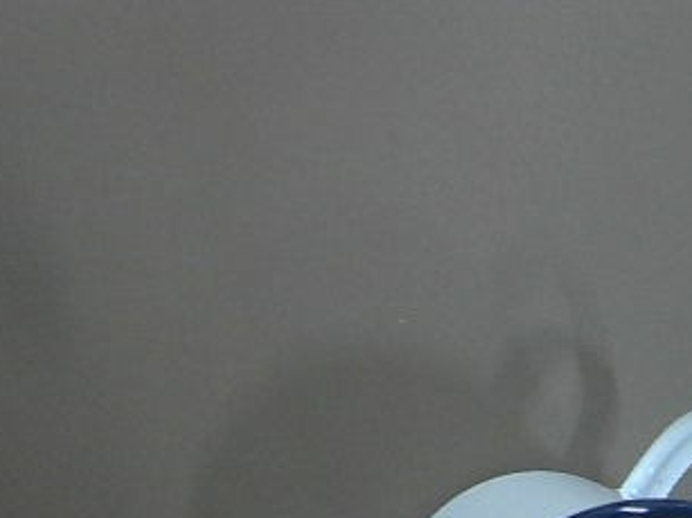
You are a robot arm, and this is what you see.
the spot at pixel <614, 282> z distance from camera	35.5 centimeters
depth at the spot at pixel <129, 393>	33.6 centimeters
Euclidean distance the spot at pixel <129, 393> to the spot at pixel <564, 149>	16.6 centimeters
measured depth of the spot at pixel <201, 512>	33.6 centimeters
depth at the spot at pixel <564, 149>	35.5 centimeters
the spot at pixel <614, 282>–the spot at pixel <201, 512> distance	15.7 centimeters
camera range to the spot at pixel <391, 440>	34.4 centimeters
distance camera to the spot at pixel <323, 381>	34.2 centimeters
